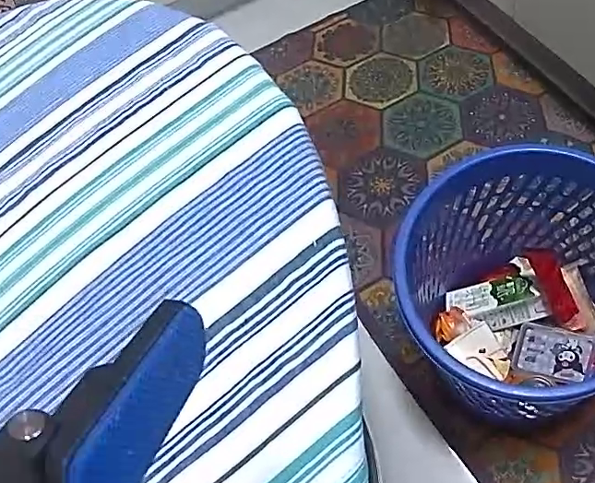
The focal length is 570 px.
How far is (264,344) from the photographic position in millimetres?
253

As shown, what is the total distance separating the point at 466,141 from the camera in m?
0.848

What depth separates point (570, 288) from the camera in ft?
2.010

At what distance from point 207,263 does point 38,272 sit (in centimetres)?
11.0

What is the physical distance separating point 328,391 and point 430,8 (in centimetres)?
98.0

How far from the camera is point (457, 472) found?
0.638 meters

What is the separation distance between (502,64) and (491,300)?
0.492 m

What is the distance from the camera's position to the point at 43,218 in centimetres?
32.7

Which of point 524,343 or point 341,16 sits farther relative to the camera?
point 341,16

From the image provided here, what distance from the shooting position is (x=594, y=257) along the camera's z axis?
580mm

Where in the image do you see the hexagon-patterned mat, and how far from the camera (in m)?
[435,100], 0.904 m

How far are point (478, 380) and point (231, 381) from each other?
258mm

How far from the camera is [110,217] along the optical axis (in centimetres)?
31.5

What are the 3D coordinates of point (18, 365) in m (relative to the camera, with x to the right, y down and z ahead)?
(-0.153, 0.072, 0.277)

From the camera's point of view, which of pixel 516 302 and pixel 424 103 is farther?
pixel 424 103

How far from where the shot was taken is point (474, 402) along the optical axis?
55.8 centimetres

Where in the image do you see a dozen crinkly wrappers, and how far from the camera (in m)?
[520, 324], 0.625 m

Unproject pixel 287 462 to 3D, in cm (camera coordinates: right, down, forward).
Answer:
(-0.8, 9.2, 22.3)

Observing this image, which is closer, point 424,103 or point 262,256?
point 262,256

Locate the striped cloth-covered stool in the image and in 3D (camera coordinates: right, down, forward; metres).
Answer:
(13, 237), at (-0.181, 0.005, 0.326)
